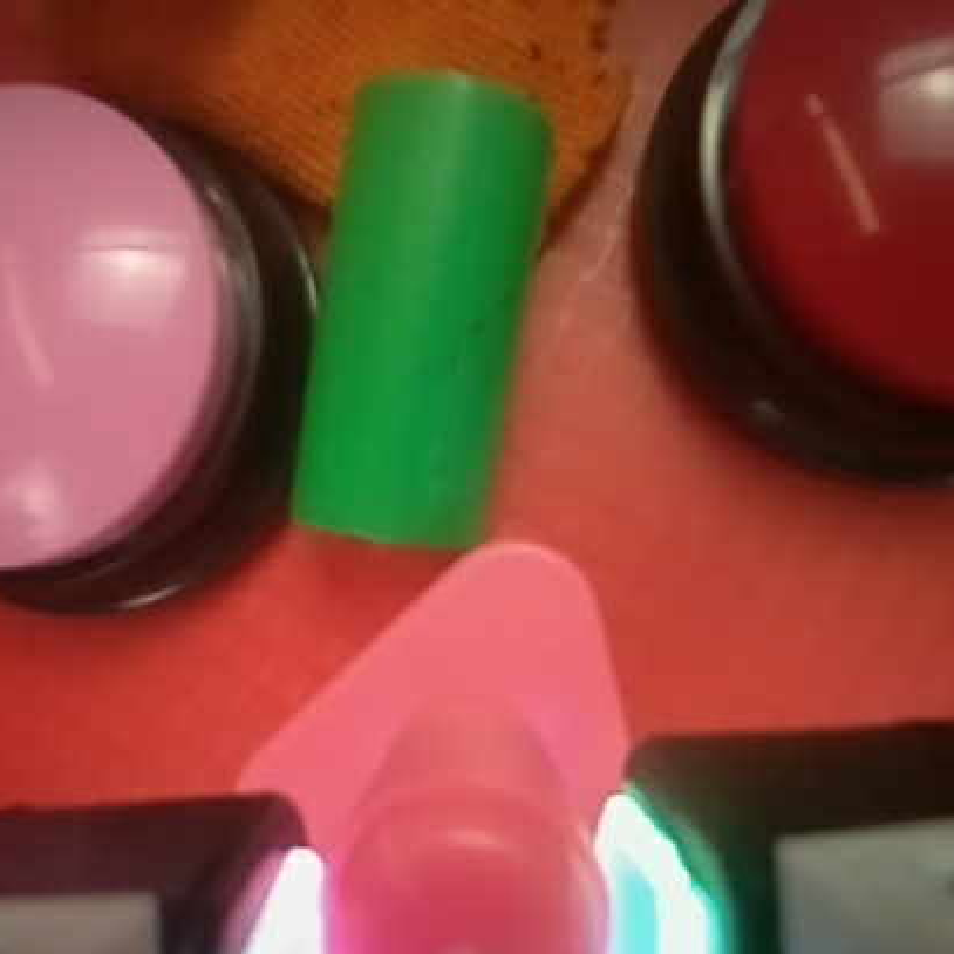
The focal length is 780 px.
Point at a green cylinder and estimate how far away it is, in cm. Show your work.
Pixel: (439, 216)
Edge pixels: (380, 539), (464, 78)
Apparent size = √((464 - 380)² + (539 - 78)²) = 469 px
Real size ≈ 6.9 cm
Depth = focal length × real size / apparent size = 780 × 6.9 / 469 = 11.5 cm
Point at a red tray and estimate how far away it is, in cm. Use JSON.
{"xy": [777, 596], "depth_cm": 13.8}
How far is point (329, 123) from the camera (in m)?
0.127
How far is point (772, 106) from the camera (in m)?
0.103
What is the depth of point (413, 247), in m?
0.113
